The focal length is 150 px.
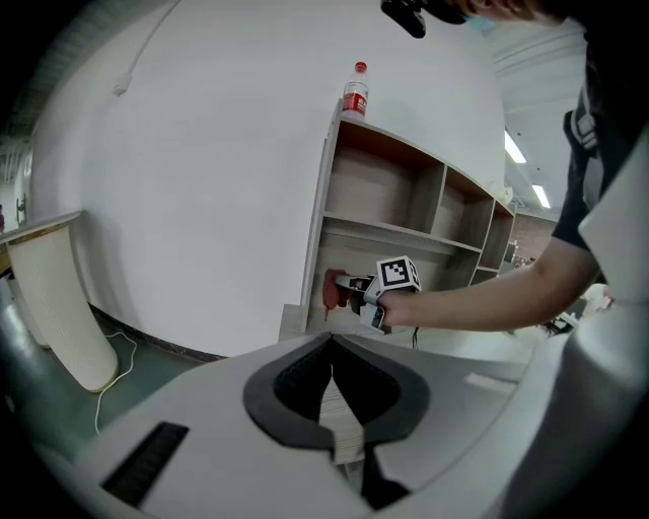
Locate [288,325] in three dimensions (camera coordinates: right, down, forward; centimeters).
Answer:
(-11.6, 20.3, 43.8)

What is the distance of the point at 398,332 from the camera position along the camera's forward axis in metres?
0.483

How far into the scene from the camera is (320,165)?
15.52 inches

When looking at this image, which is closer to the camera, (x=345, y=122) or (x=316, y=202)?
(x=345, y=122)

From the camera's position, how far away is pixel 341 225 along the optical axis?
18.15 inches

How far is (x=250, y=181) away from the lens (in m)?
0.389

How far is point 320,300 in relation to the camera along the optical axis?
1.814 feet

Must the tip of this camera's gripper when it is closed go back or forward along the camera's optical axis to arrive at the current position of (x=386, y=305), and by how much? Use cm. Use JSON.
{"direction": "forward", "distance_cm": 18.2}

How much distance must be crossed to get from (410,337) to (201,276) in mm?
773

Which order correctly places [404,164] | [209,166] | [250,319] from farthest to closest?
[250,319] → [404,164] → [209,166]

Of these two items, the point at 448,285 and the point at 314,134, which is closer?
the point at 314,134

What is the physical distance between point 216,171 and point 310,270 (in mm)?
409

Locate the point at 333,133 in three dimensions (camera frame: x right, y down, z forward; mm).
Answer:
(14, -265, 267)

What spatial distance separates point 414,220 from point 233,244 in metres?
0.583

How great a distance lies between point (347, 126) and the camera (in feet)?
0.907

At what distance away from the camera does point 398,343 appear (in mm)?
437

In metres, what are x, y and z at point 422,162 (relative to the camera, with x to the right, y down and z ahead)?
(0.281, -0.284, 0.360)

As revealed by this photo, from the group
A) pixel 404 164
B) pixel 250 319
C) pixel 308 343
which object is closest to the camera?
pixel 308 343

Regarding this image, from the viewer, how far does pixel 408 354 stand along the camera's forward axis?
0.227ft

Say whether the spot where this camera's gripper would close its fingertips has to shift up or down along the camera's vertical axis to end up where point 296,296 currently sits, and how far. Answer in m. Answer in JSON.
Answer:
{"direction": "down", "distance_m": 0.079}

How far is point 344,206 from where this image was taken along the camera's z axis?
0.452 meters

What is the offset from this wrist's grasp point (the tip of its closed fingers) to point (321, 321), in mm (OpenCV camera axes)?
(-23, 155, 376)

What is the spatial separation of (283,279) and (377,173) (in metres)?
0.461

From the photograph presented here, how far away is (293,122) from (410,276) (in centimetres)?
50.6

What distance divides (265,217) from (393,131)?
499 mm

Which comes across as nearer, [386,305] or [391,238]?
[386,305]

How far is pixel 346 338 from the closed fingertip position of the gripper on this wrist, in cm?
1.2
